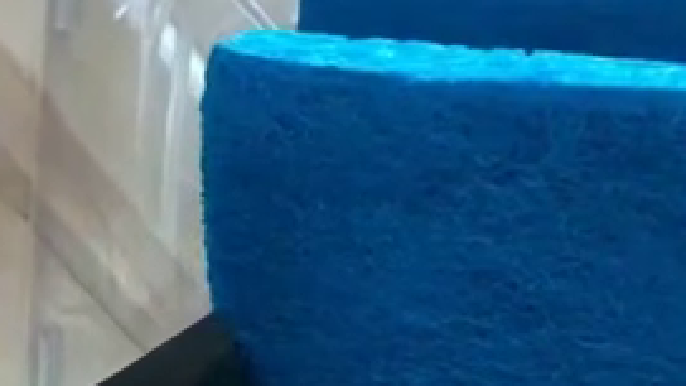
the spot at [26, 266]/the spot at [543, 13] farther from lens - the spot at [26, 266]
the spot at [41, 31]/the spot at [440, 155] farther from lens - the spot at [41, 31]
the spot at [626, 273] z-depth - 7.9 cm
